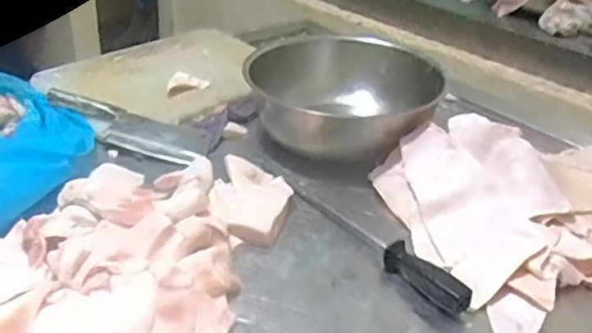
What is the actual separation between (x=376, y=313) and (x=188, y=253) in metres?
0.234

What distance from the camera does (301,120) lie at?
978mm

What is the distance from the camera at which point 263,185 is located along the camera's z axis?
920mm

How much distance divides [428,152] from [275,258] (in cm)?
29.1

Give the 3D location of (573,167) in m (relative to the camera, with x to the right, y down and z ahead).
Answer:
(0.421, 0.002, 0.958)

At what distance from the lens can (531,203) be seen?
0.859 m

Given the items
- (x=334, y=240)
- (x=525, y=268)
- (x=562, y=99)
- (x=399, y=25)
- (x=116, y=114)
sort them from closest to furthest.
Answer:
(x=525, y=268), (x=334, y=240), (x=116, y=114), (x=562, y=99), (x=399, y=25)

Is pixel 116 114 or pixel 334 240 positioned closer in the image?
pixel 334 240

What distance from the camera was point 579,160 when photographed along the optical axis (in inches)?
38.13

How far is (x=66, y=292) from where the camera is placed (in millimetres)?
690

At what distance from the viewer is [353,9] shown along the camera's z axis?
2.034 m

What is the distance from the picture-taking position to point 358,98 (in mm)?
1161

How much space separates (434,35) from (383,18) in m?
0.185

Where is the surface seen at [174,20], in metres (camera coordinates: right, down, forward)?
(-0.536, -0.640, 2.782)

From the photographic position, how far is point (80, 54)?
8.386 ft

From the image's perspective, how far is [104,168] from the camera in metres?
0.937

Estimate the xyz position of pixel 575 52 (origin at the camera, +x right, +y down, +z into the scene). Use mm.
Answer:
(697, -284, 1579)

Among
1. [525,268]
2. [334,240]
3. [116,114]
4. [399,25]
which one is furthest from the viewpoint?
[399,25]

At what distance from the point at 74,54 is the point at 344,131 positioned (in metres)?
1.902

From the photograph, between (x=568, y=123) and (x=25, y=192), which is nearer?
(x=25, y=192)

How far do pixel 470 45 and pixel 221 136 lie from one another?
953mm

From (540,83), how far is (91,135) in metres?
1.146

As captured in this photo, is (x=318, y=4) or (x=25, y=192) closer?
(x=25, y=192)
